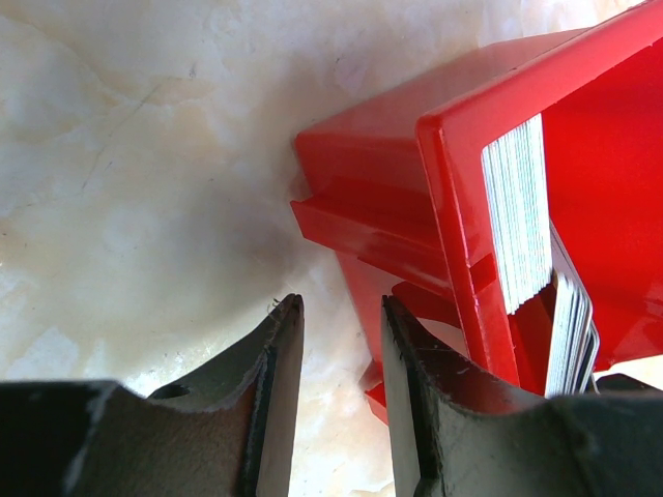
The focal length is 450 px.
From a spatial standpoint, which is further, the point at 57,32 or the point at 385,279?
the point at 385,279

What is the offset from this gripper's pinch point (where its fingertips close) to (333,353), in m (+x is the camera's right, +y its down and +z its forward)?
(-0.003, 0.023, 0.031)

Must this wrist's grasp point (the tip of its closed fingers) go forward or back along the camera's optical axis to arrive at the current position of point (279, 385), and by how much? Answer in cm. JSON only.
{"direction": "back", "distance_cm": 5.5}

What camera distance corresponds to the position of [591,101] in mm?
162

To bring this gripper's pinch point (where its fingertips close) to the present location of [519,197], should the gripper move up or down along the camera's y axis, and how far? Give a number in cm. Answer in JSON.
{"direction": "up", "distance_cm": 3.3}

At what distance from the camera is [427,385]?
0.256 ft

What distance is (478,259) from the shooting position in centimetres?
9.3

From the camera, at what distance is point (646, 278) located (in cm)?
18.3

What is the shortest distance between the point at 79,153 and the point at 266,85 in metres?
0.058

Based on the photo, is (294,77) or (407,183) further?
(294,77)

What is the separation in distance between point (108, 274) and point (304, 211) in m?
0.062

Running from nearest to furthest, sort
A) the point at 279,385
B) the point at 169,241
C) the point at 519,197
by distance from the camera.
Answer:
the point at 279,385
the point at 519,197
the point at 169,241

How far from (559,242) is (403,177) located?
0.061 m

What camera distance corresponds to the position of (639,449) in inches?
1.18

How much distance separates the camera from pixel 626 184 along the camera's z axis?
0.167 m

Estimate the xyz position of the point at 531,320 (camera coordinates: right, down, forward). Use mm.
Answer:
(61, 22, 133)

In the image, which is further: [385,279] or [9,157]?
[385,279]

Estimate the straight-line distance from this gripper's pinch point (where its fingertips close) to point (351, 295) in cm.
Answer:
2.9

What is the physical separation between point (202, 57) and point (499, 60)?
0.312 feet

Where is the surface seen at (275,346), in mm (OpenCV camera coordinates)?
(-13, 22, 100)

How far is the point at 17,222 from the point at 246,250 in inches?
2.48

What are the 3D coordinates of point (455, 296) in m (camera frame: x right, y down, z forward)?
(0.027, 0.011, 0.097)

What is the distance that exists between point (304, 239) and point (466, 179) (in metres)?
0.083

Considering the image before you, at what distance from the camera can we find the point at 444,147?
0.269ft

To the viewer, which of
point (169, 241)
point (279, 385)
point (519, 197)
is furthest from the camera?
point (169, 241)

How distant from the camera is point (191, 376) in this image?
3.32 inches

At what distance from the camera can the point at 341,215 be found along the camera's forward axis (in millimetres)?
131
